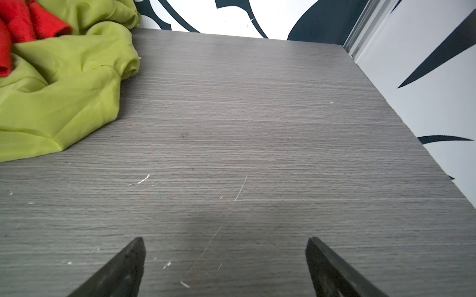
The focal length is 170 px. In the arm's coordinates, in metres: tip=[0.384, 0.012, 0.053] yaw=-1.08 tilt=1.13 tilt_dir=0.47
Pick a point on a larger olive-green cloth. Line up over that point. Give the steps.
Larger olive-green cloth: at (60, 88)
Spot straight below the gripper: (224, 256)
Error right in the image ≈ -0.153 m
Error up in the image ≈ 0.120 m
Image right, in the arm's axes = (cos(yaw), sin(yaw)) = (cos(-1.08), sin(-1.08)) = (0.471, -0.882)
Image up, in the arm's axes = (-sin(yaw), cos(yaw)) = (0.882, 0.471)
Move = error right × image right + error up × image up = -0.153 × (0.471, -0.882) + 0.120 × (0.882, 0.471) = (0.034, 0.191) m
New position = tip + move = (0.384, 0.012) + (0.034, 0.191) = (0.418, 0.203) m
Length of the move = √(0.034² + 0.191²) = 0.194 m
Lined up before the move (within 0.02 m)? 0.194 ≥ 0.02, so no
